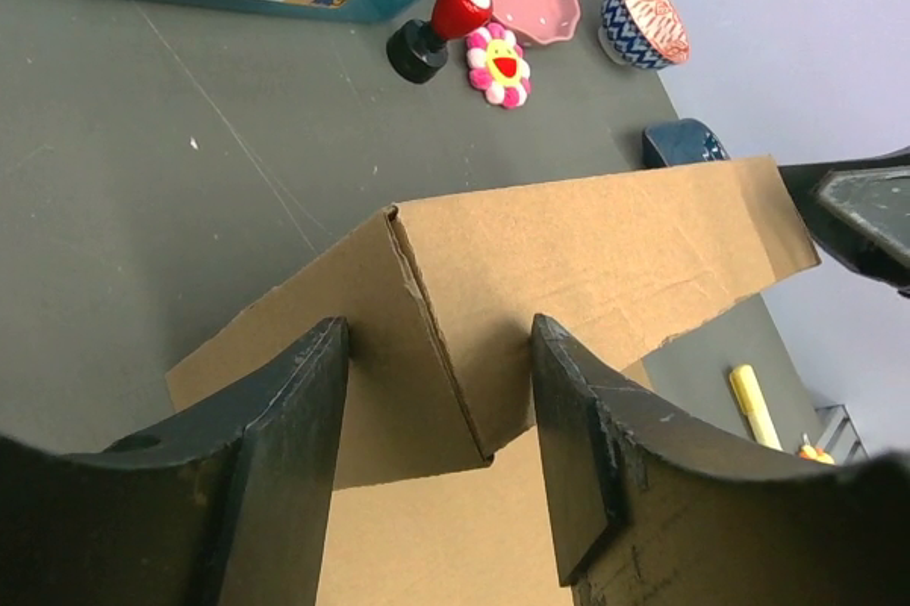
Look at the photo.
Prompt: Is the pink flower toy left or right of the robot hand?
Response: Right.

Prompt: Side offset from my fingertips to the paper box at column 632, row 258? Roughly is fine.
Response: 6 centimeters to the right.

Prompt: What is the forward (approach-axis) distance from the jaw tips to the pink flower toy? Roughly is fine.
Response: Approx. 35 centimeters.

